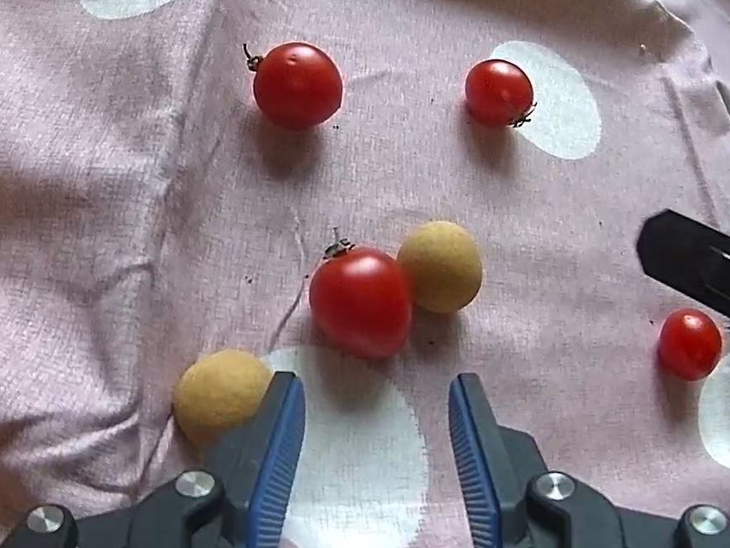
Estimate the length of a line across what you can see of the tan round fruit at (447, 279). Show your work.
Physical size ~ 2.8 cm
Edge pixels: (425, 224), (460, 309)
Size in the image = sqrt((460 - 425)**2 + (309 - 224)**2) = 92 px
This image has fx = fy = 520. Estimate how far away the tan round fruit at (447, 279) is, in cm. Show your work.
Depth = focal length * physical size / size in the image = 520 * 2.8 / 92 = 15.8 cm
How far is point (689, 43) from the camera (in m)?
0.269
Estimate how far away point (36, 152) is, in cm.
11.1
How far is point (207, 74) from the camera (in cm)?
14.5
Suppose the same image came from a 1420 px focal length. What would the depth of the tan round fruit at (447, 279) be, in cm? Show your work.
Depth = focal length * physical size / size in the image = 1420 * 2.8 / 92 = 43.2 cm
